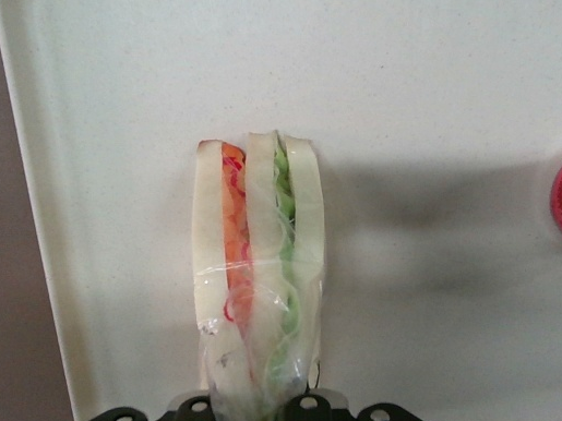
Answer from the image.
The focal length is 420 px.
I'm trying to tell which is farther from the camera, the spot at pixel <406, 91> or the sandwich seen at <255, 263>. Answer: the spot at pixel <406, 91>
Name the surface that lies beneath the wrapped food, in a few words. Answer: a white tray
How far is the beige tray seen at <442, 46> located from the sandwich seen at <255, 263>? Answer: 116 mm
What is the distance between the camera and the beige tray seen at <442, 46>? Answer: 168 mm
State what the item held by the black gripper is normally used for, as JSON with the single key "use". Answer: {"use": "eating"}
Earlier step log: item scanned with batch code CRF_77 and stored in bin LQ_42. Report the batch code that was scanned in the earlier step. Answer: The batch code scanned was CRF_77.
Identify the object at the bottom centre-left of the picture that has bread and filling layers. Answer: a wrapped sandwich
